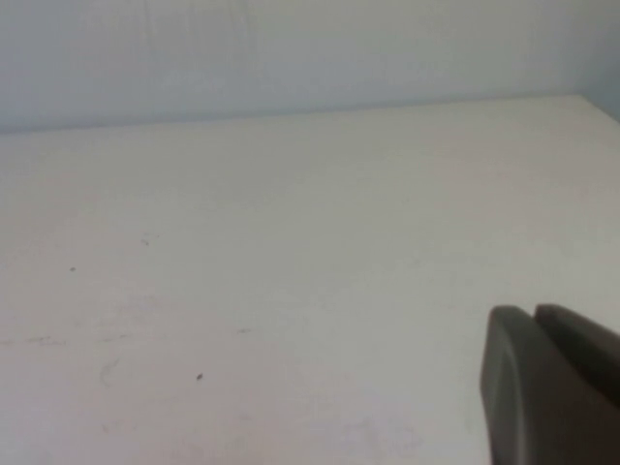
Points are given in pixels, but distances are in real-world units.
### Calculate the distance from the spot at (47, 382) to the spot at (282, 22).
Around 35.6 cm.

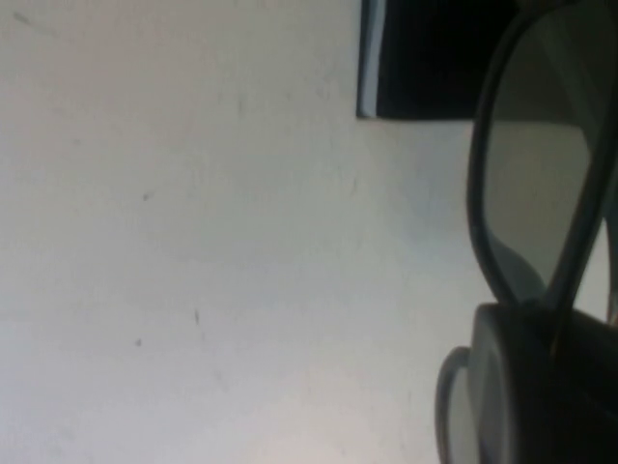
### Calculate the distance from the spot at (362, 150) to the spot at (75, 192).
Around 10.3 cm.

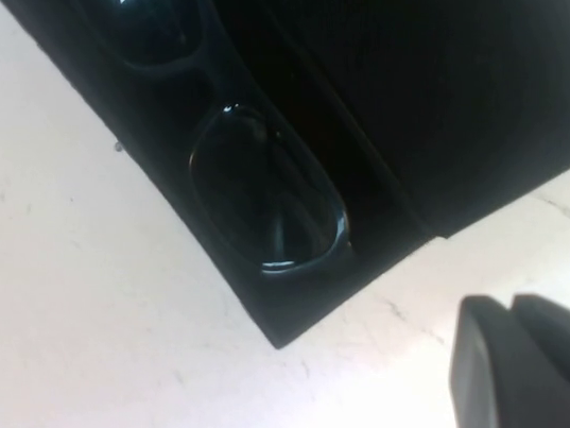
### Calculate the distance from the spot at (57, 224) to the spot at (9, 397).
Around 6.8 cm.

